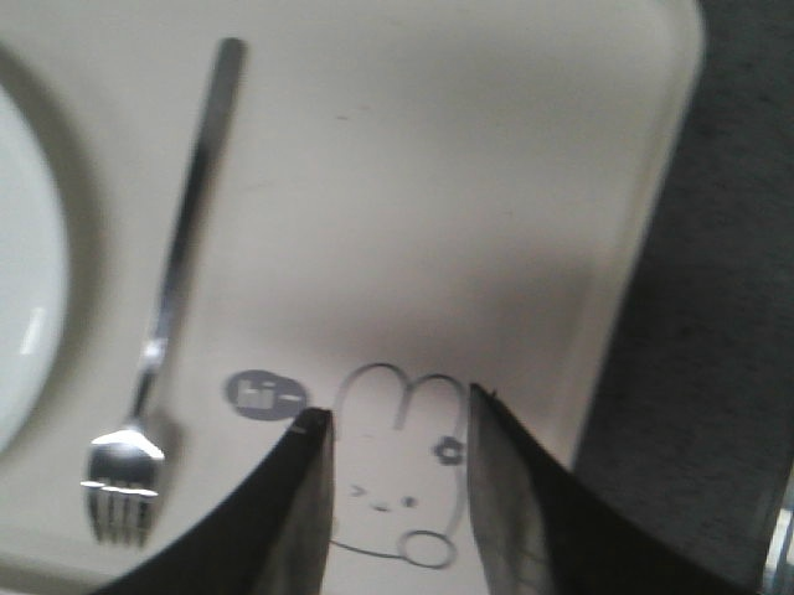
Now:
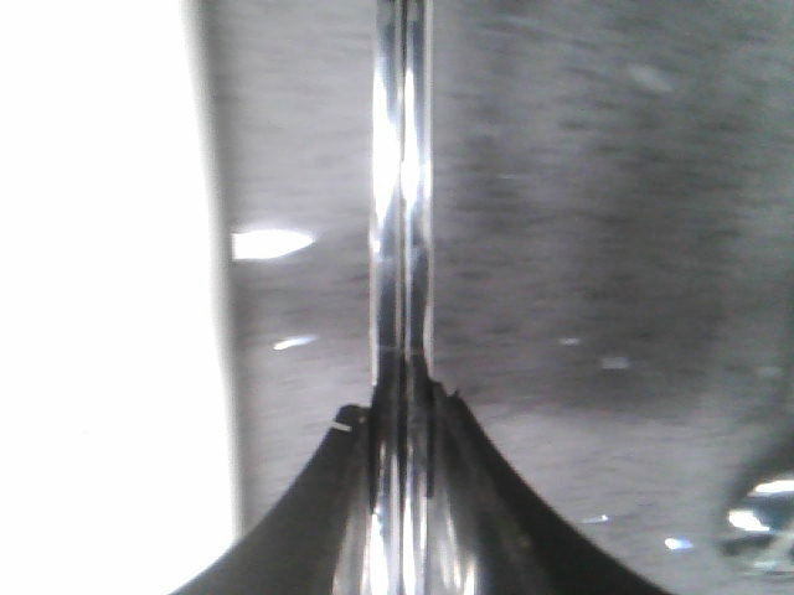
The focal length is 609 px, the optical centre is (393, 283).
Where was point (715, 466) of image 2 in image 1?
out of view
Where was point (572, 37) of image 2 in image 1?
out of view
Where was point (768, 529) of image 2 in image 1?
out of view
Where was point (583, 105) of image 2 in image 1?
out of view
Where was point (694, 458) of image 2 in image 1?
out of view
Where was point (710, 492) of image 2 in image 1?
out of view
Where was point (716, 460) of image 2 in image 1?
out of view
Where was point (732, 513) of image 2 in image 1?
out of view
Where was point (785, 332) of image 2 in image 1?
out of view
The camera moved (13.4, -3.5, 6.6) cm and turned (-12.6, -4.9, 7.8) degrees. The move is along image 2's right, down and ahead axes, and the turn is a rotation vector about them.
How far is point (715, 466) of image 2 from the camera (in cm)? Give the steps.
Match in image 1: out of view, so can't triangulate
Depth by eye ≈ 16.2 cm
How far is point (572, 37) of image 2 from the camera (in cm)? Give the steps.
Match in image 1: out of view, so can't triangulate
Depth by eye ≈ 13.5 cm
